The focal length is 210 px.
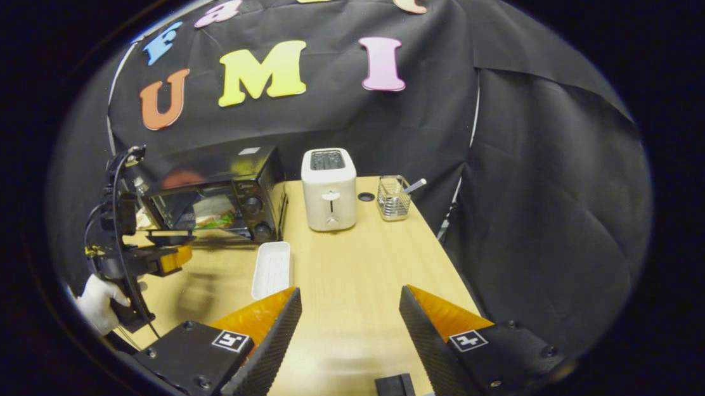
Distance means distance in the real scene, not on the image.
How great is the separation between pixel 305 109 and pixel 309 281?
2.175 feet

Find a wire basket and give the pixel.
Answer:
(393, 200)

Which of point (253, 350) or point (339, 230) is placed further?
point (339, 230)

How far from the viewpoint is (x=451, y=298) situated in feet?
1.04

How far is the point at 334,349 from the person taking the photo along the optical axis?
0.24 metres

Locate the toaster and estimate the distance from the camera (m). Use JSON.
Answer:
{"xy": [328, 188], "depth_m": 0.438}

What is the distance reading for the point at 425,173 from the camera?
86.7 centimetres

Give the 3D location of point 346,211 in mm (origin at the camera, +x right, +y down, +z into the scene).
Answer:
(-14, 37, 479)

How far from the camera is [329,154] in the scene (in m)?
0.54

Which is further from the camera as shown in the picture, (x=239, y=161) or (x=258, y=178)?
(x=239, y=161)

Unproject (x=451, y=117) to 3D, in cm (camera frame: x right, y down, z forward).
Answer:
(42.4, -39.6, 73.1)

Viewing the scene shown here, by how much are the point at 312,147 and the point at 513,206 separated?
0.83 metres

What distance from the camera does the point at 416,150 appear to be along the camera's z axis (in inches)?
31.77

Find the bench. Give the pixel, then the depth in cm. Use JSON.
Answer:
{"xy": [347, 296], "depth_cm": 33.8}

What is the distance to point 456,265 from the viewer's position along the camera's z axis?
0.95m

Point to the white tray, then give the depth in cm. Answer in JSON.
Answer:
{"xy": [272, 269], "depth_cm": 37.2}

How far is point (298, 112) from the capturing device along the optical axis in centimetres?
69.6

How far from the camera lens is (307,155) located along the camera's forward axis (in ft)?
1.80

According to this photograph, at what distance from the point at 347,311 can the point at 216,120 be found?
889mm

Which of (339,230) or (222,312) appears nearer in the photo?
(222,312)

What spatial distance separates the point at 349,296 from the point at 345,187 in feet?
0.84
